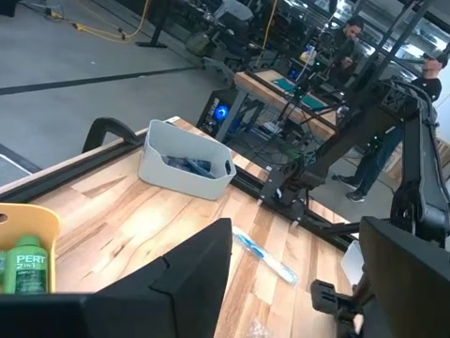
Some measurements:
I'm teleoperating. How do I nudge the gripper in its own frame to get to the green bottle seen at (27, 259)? Left 27.9 centimetres, then down 14.8 centimetres, then forward 18.0 centimetres.
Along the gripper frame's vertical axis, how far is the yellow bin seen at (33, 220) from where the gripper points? Down 11.7 centimetres.
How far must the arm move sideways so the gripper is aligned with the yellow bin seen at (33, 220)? Left 29.0 centimetres.
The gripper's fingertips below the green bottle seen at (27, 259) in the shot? No.
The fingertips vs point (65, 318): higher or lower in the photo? Higher.
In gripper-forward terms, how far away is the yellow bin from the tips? 21.3 centimetres.
